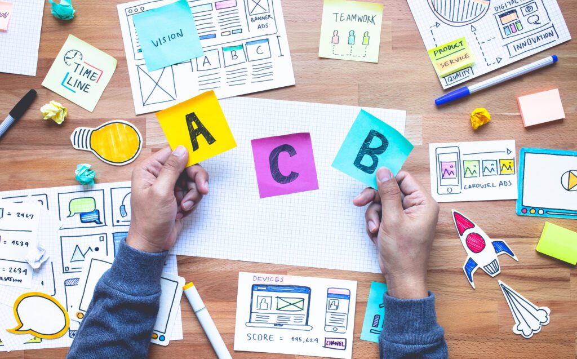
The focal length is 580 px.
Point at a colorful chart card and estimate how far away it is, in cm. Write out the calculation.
Location: (473, 171)
Edges: (431, 171), (515, 169)
Span in pixels = sqrt((515 - 431)^2 + (171 - 169)^2) = 84 px
Physical span: about 10.6 cm
Depth = focal length * physical span / span in pixels = 580 * 10.6 / 84 = 73.2 cm
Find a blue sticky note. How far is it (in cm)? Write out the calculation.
Location: (371, 149)
Edges: (333, 166), (403, 136)
Span in pixels = sqrt((403 - 333)^2 + (166 - 136)^2) = 76 px
Physical span: about 9.3 cm
Depth = focal length * physical span / span in pixels = 580 * 9.3 / 76 = 71.0 cm
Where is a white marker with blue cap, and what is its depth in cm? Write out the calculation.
Location: (495, 80)
Edges: (434, 102), (555, 58)
Span in pixels = sqrt((555 - 434)^2 + (102 - 58)^2) = 129 px
Physical span: about 16.1 cm
Depth = focal length * physical span / span in pixels = 580 * 16.1 / 129 = 72.4 cm
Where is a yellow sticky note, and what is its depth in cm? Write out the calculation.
Location: (197, 127)
Edges: (163, 110), (234, 147)
Span in pixels = sqrt((234 - 163)^2 + (147 - 110)^2) = 80 px
Physical span: about 9.7 cm
Depth = focal length * physical span / span in pixels = 580 * 9.7 / 80 = 70.3 cm
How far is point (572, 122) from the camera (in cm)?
73.4
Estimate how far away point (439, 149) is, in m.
0.730
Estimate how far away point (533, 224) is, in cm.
73.6
